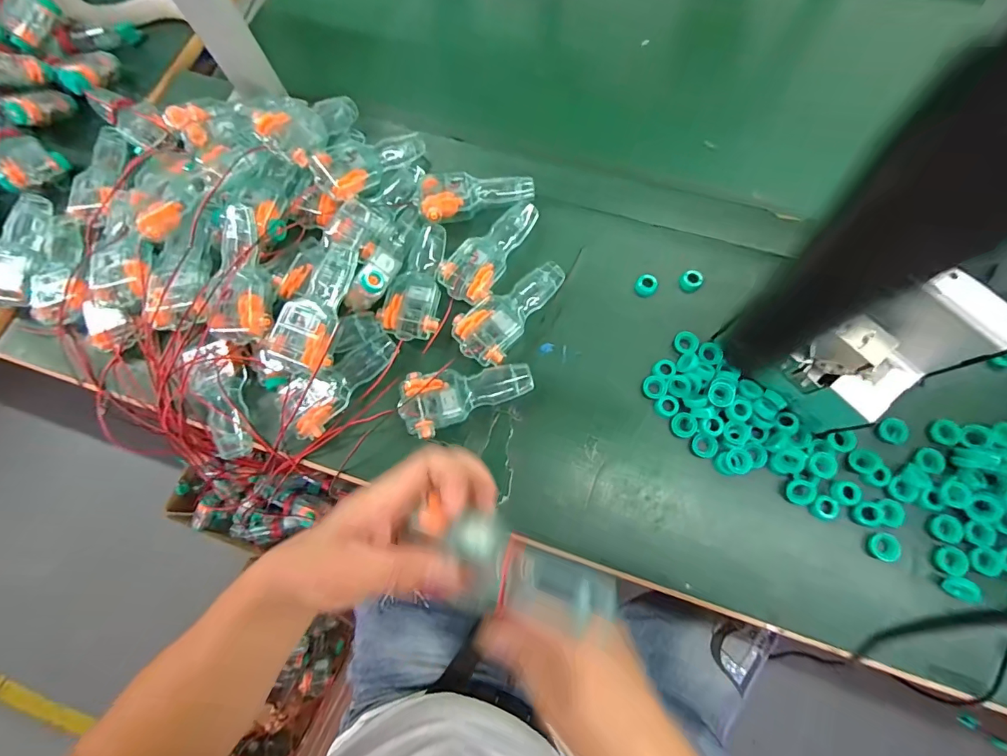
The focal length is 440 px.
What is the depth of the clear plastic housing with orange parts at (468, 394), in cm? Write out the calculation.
Edge pixels: (398, 400), (534, 388)
Actual size ≈ 13.0 cm
Size in the image = √((534 − 398)² + (400 − 388)²) = 137 px
Distance = focal length × actual size / size in the image = 440 × 13.0 / 137 = 41.8 cm
